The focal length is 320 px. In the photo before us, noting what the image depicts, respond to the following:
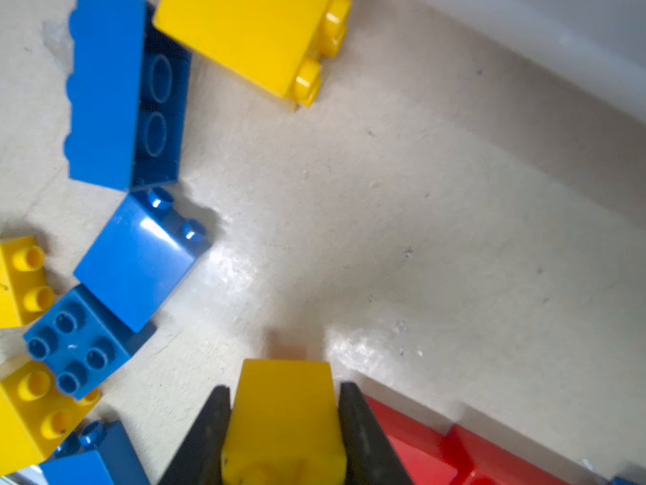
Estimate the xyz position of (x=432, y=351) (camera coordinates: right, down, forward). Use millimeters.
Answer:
(41, 39, 132)

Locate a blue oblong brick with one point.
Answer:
[109, 86]

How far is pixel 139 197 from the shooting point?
103 mm

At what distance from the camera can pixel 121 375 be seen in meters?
0.14

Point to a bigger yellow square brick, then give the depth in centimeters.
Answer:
[248,13], 7.5 centimeters

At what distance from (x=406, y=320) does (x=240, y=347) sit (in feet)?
0.22

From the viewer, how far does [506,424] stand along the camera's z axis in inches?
5.52

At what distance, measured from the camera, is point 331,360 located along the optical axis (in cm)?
13.3

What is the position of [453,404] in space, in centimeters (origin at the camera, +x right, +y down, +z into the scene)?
(5.0, 5.9, 13.8)

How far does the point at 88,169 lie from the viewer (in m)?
0.08

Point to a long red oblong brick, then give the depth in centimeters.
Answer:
[484,481], 12.3 centimeters

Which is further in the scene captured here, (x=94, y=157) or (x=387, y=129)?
(x=387, y=129)

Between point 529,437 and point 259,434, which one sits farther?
point 529,437

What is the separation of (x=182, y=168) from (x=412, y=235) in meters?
0.09

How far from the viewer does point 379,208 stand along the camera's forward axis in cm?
11.9

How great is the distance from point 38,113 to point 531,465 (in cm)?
23.3

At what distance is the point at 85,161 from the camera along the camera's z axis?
0.08m

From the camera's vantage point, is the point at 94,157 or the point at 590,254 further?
the point at 590,254

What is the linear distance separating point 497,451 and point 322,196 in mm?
116

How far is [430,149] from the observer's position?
0.374ft
